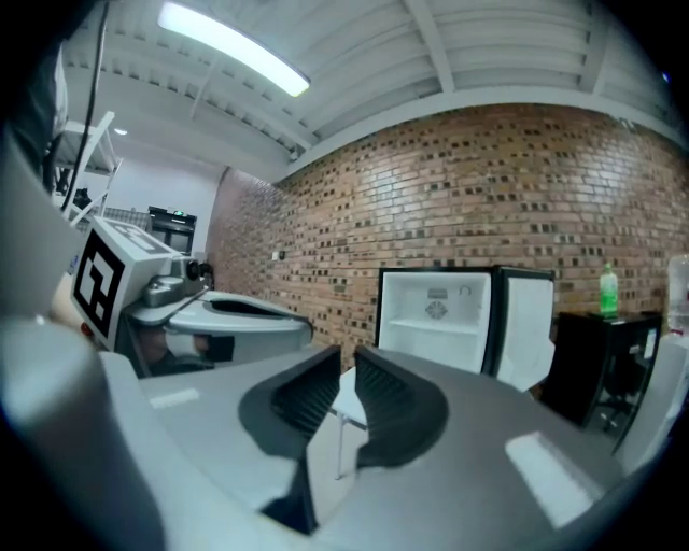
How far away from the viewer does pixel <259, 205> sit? ~2.33m
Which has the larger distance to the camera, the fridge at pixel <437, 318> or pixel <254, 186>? Pixel <254, 186>
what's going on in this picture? it's a fisheye view past a gripper's dark jaws into a room with a brick wall, a small open fridge and some black furniture.
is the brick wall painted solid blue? no, it's brownish brick
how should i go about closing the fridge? push the open door gently from its outer side and swing it round until it shuts.
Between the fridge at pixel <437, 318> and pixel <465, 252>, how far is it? ~0.41m
